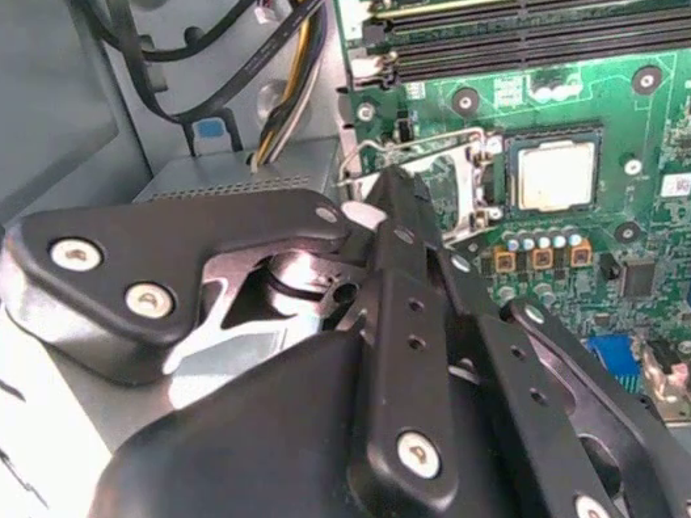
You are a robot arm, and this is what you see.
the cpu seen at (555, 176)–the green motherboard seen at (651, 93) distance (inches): 2
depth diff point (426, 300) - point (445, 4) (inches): -3
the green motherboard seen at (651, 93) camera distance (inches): 8
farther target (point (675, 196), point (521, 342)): point (675, 196)
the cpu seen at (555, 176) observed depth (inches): 9
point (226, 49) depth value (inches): 9
